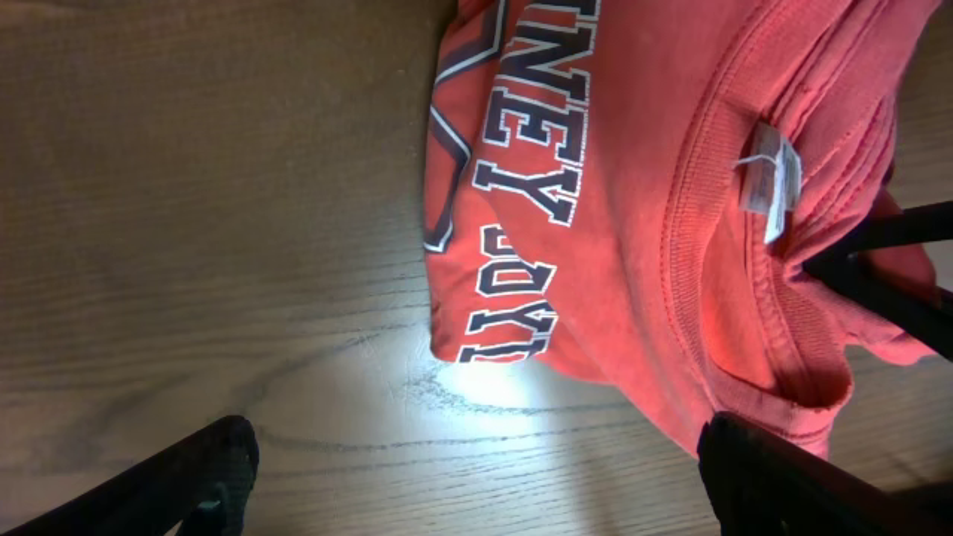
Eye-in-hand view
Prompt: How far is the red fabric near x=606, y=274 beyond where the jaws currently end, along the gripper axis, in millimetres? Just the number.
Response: 116

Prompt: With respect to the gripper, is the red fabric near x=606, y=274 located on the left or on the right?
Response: right

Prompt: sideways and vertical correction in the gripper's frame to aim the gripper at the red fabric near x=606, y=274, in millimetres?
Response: 55 to the right / 22 down

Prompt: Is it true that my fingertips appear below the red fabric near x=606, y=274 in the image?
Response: yes

